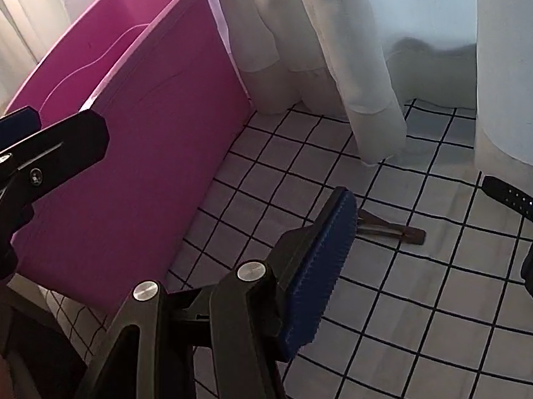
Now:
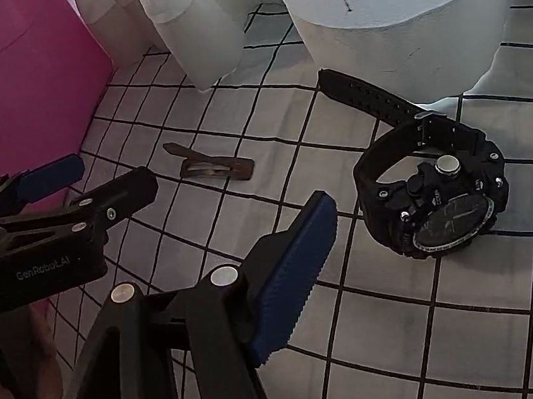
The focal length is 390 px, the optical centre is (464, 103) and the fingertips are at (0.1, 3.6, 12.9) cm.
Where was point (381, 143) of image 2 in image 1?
out of view
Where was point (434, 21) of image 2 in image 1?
out of view
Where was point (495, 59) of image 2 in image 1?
out of view
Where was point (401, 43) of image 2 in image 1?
out of view
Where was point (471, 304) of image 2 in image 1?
out of view
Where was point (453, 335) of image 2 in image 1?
out of view
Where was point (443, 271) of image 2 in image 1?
out of view
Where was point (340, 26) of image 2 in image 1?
[530, 163]
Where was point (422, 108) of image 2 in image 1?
out of view
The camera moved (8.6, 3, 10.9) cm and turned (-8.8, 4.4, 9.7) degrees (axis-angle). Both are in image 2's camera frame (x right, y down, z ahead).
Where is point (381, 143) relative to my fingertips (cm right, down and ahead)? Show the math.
In image 1: out of view, so can't triangulate
Depth by eye ≈ 17.4 cm
Right of the camera = (x − centre x) × depth ÷ focal length = (381 − 464) × 17.4 ÷ 390 = -3.7 cm
Down from the camera = (y − centre y) × depth ÷ focal length = (143 − 103) × 17.4 ÷ 390 = 1.8 cm
From the fingertips = (right, down, depth) − fingertips = (-3.7, 1.8, 17.4) − (0.1, 3.6, 12.9) = (-3.8, -1.8, 4.5) cm
Between the fingers? no
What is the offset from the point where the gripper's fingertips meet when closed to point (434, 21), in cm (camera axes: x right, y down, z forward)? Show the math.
In image 1: out of view, so can't triangulate
Depth by eye ≈ 17.4 cm
Right of the camera = (x − centre x) × depth ÷ focal length = (434 − 464) × 17.4 ÷ 390 = -1.3 cm
Down from the camera = (y − centre y) × depth ÷ focal length = (21 − 103) × 17.4 ÷ 390 = -3.7 cm
From the fingertips = (right, down, depth) − fingertips = (-1.3, -3.7, 17.4) − (0.1, 3.6, 12.9) = (-1.4, -7.3, 4.5) cm
Between the fingers? no
